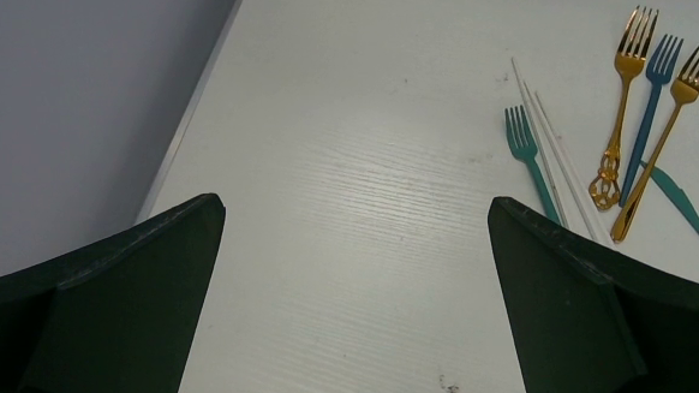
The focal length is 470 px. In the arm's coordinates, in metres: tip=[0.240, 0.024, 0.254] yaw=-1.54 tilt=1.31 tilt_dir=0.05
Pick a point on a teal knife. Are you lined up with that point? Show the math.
Teal knife: at (663, 180)
Where the gripper would land if lowered vertically: (383, 300)
Offset right in the image ≈ 0.240 m
Offset up in the image ≈ 0.098 m
Image right, in the arm's axes = (cos(yaw), sin(yaw)) = (cos(-1.54), sin(-1.54)) = (0.031, -1.000)
Image up, in the arm's axes = (-sin(yaw), cos(yaw)) = (1.000, 0.031)
Move = offset right · image right + offset up · image up = 0.240 · (0.031, -1.000) + 0.098 · (1.000, 0.031) = (0.105, -0.237) m
Goal = tip + move = (0.240, 0.024) + (0.105, -0.237) = (0.345, -0.213) m
Distance to move = √(0.105² + (-0.237)²) = 0.259 m
Lined up (within 0.02 m)? 0.259 ≥ 0.02, so no
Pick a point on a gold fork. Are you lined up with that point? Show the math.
Gold fork: at (685, 89)
Where the gripper would land if lowered vertically: (383, 300)
Offset right in the image ≈ 0.279 m
Offset up in the image ≈ 0.186 m
Image right, in the arm's axes = (cos(yaw), sin(yaw)) = (cos(-1.54), sin(-1.54)) = (0.031, -1.000)
Image up, in the arm's axes = (-sin(yaw), cos(yaw)) = (1.000, 0.031)
Move = offset right · image right + offset up · image up = 0.279 · (0.031, -1.000) + 0.186 · (1.000, 0.031) = (0.195, -0.273) m
Goal = tip + move = (0.240, 0.024) + (0.195, -0.273) = (0.435, -0.249) m
Distance to move = √(0.195² + (-0.273)²) = 0.335 m
Lined up (within 0.02 m)? 0.335 ≥ 0.02, so no
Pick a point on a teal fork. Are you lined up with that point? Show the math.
Teal fork: at (523, 144)
Where the gripper would land if lowered vertically: (383, 300)
Offset right in the image ≈ 0.125 m
Offset up in the image ≈ 0.133 m
Image right, in the arm's axes = (cos(yaw), sin(yaw)) = (cos(-1.54), sin(-1.54)) = (0.031, -1.000)
Image up, in the arm's axes = (-sin(yaw), cos(yaw)) = (1.000, 0.031)
Move = offset right · image right + offset up · image up = 0.125 · (0.031, -1.000) + 0.133 · (1.000, 0.031) = (0.137, -0.121) m
Goal = tip + move = (0.240, 0.024) + (0.137, -0.121) = (0.377, -0.097) m
Distance to move = √(0.137² + (-0.121)²) = 0.183 m
Lined up (within 0.02 m)? 0.183 ≥ 0.02, so no
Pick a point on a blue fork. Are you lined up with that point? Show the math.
Blue fork: at (661, 65)
Where the gripper would land if lowered vertically: (383, 300)
Offset right in the image ≈ 0.264 m
Offset up in the image ≈ 0.212 m
Image right, in the arm's axes = (cos(yaw), sin(yaw)) = (cos(-1.54), sin(-1.54)) = (0.031, -1.000)
Image up, in the arm's axes = (-sin(yaw), cos(yaw)) = (1.000, 0.031)
Move = offset right · image right + offset up · image up = 0.264 · (0.031, -1.000) + 0.212 · (1.000, 0.031) = (0.220, -0.257) m
Goal = tip + move = (0.240, 0.024) + (0.220, -0.257) = (0.460, -0.233) m
Distance to move = √(0.220² + (-0.257)²) = 0.338 m
Lined up (within 0.02 m)? 0.338 ≥ 0.02, so no
